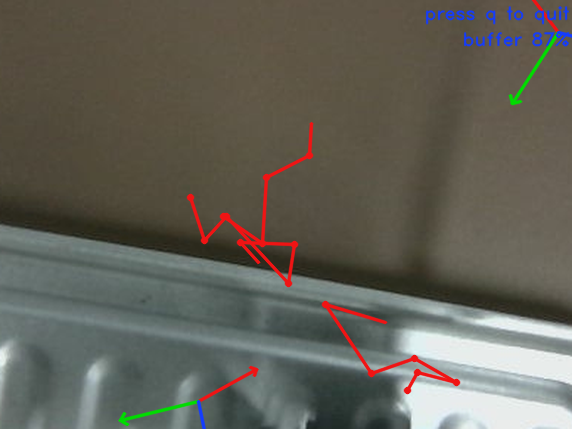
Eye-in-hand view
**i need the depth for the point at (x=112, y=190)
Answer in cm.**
Around 14.7 centimetres.

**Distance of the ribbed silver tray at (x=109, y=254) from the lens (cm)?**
The depth is 13.8 centimetres.

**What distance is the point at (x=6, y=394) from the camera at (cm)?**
Around 14.7 centimetres.

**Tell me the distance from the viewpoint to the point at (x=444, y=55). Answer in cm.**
I'd say 15.1 centimetres.

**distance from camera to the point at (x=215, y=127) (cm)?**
Its depth is about 14.8 centimetres.

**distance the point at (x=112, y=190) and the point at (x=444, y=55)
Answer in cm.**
Somewhere around 7.8 centimetres.

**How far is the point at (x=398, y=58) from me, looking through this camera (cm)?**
The point at (x=398, y=58) sits about 15.0 centimetres away.

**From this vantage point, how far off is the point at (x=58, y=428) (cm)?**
14.9 centimetres, roughly.

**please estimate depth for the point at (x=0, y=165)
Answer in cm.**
14.4 centimetres from the camera.

